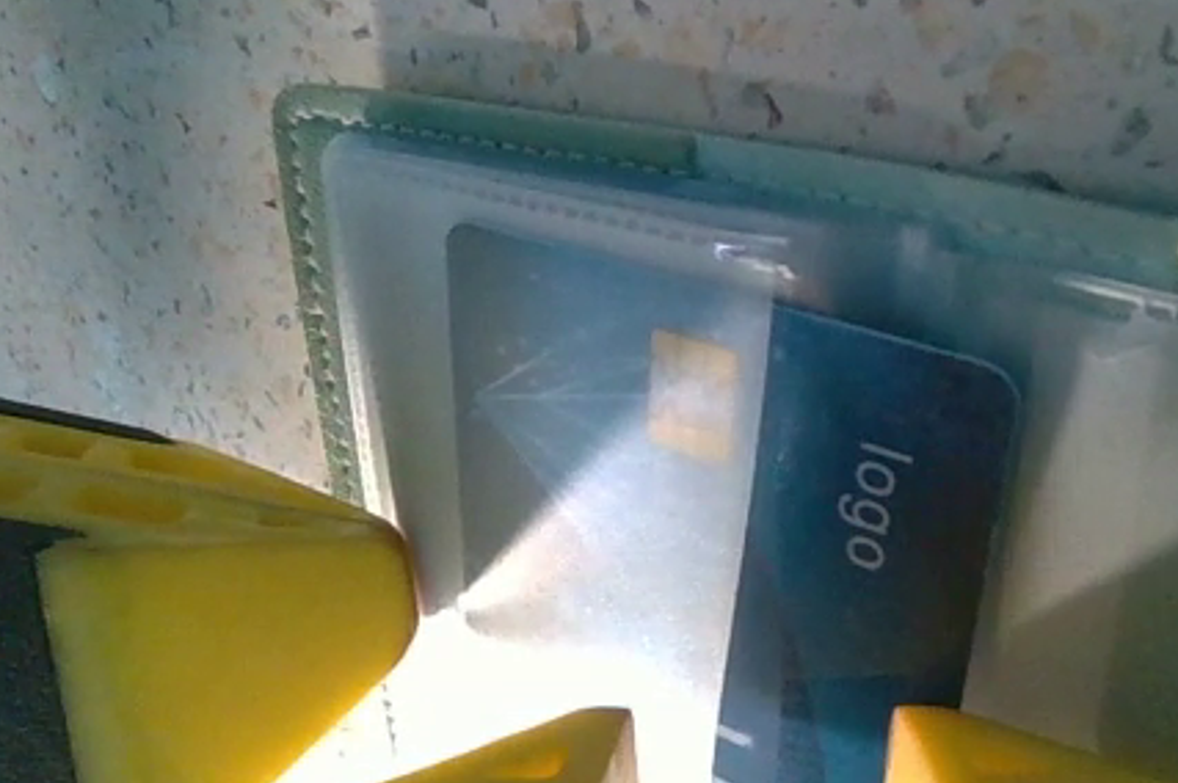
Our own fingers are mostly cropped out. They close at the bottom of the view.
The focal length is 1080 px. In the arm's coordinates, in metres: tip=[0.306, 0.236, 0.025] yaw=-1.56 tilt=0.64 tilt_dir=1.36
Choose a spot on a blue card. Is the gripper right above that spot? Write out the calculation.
Blue card: pixel (875, 519)
Going straight down, the gripper lands at: (801, 728)
Error right in the picture ≈ 0.007 m
Error up in the picture ≈ 0.022 m
Picture right, in the arm's axes = (cos(yaw), sin(yaw)) = (cos(-1.56), sin(-1.56)) = (0.011, -1.000)
Picture up, in the arm's axes = (-sin(yaw), cos(yaw)) = (1.000, 0.011)
Move = error right × picture right + error up × picture up = 0.007 × (0.011, -1.000) + 0.022 × (1.000, 0.011) = (0.022, -0.007) m
Goal = tip + move = (0.306, 0.236) + (0.022, -0.007) = (0.328, 0.229) m
Distance to move = √(0.022² + (-0.007)²) = 0.023 m
Lined up (within 0.02 m)? 0.023 ≥ 0.02, so no
